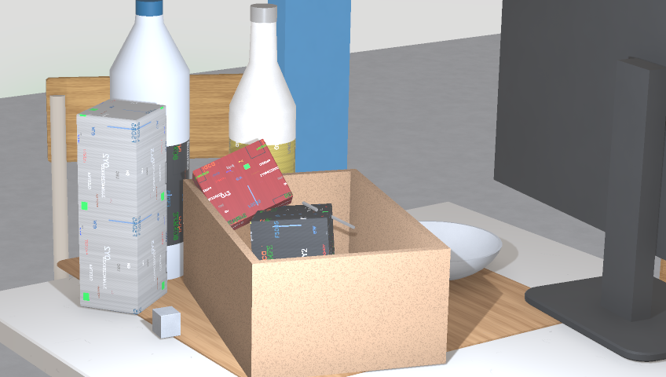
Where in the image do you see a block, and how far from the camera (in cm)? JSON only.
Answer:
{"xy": [166, 322], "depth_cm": 177.6}

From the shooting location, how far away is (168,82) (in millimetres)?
1892

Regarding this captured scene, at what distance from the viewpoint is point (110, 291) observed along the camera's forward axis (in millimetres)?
1847

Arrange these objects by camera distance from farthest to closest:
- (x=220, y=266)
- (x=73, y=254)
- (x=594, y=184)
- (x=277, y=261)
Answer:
1. (x=73, y=254)
2. (x=594, y=184)
3. (x=220, y=266)
4. (x=277, y=261)

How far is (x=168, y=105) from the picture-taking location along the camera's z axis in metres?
1.899

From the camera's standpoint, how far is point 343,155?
4.605 meters

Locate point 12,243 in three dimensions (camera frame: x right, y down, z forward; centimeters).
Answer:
(-91.9, 15.7, 498.9)

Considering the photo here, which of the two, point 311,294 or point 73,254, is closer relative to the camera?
point 311,294

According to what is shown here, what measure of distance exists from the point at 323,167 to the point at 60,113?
1461 millimetres

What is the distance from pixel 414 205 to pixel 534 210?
1.229 ft

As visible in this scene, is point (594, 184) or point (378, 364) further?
point (594, 184)

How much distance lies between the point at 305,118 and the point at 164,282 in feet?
8.586

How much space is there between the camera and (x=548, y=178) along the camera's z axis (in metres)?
1.984

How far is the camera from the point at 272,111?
1937 mm

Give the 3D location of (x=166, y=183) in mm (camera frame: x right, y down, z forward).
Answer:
(-180, -6, 1875)

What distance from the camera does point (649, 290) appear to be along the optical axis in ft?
5.992

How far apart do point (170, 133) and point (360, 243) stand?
245 mm

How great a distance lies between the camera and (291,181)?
1943 mm
